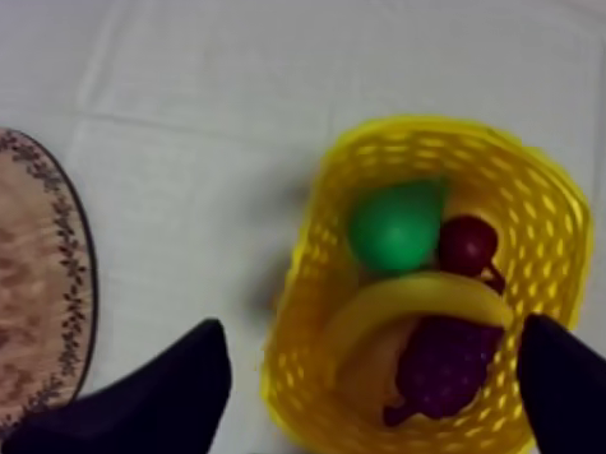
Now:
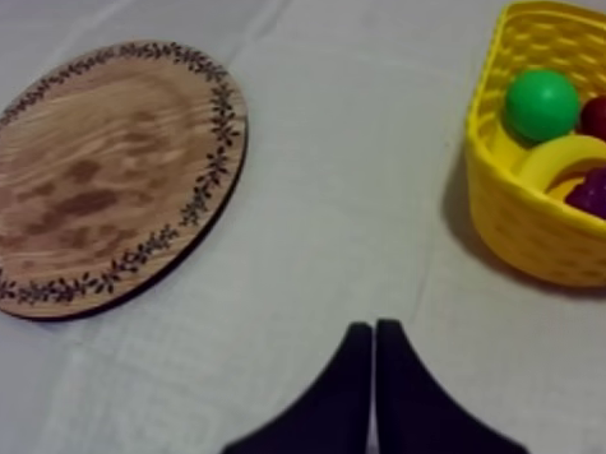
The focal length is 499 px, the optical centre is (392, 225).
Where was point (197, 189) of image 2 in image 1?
[65, 336]
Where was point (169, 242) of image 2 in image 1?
[58, 392]
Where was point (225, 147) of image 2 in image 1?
[76, 286]
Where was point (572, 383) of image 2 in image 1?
out of view
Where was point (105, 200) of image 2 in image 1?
out of view
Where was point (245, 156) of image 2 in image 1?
[97, 290]
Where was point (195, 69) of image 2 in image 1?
[33, 172]
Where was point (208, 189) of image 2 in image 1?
[74, 337]
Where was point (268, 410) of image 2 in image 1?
out of view
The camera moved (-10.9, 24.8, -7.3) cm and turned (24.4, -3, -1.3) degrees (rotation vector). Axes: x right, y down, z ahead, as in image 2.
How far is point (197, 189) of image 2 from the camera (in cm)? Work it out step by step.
Same point in image 1: (65, 336)
Lens distortion: too large to triangulate
Depth by eye ≈ 35.9 cm
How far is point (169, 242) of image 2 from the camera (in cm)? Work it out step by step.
Same point in image 1: (58, 392)
Lens distortion: too large to triangulate
Depth by eye ≈ 33.2 cm
